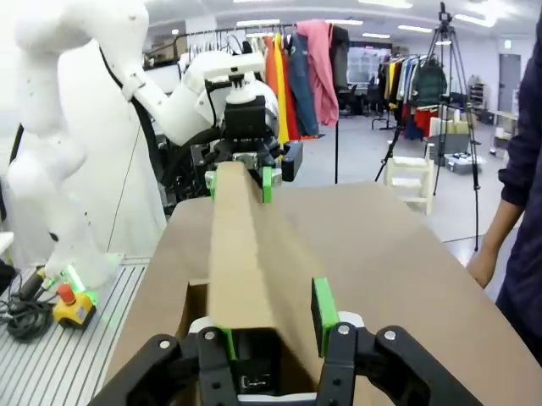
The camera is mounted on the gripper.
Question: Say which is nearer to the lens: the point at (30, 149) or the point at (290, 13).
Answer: the point at (30, 149)

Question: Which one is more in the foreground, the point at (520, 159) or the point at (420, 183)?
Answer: the point at (520, 159)

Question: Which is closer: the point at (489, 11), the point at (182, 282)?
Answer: the point at (182, 282)

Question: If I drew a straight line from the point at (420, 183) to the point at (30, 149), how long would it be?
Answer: 266.6cm

